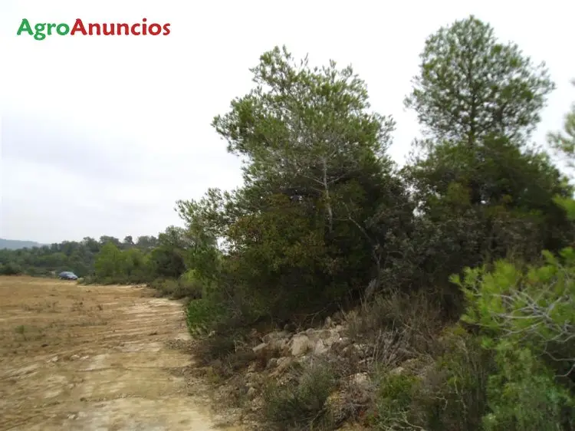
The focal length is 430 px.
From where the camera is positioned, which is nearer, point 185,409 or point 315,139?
point 185,409

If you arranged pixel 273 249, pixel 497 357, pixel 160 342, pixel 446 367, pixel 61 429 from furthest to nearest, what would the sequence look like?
pixel 160 342
pixel 273 249
pixel 61 429
pixel 446 367
pixel 497 357

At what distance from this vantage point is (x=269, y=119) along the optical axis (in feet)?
37.7

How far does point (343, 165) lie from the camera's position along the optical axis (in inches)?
433

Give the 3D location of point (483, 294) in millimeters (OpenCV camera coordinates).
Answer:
(1626, 652, 3580)

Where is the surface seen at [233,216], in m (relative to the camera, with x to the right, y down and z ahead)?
(-1.49, 0.03, 11.88)

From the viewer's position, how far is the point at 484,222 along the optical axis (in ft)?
27.6

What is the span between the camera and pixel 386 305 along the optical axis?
24.4 ft

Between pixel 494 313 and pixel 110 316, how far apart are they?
1829cm

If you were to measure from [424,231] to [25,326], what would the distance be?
1407 centimetres

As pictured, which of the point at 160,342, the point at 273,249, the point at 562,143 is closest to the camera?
the point at 562,143

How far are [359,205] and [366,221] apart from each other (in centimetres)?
60

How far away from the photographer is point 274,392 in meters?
6.05

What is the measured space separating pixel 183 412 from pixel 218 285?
14.0 ft

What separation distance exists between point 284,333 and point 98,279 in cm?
4557

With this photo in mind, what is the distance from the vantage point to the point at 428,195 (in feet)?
31.8

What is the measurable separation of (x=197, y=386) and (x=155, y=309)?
1445cm

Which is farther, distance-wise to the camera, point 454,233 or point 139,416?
point 454,233

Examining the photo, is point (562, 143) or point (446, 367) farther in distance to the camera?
point (562, 143)

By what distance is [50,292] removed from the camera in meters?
30.8

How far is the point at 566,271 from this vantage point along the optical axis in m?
3.36

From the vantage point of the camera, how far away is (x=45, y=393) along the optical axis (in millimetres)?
7828

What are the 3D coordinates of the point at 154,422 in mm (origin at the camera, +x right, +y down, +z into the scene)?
(-1941, 3026, 6293)
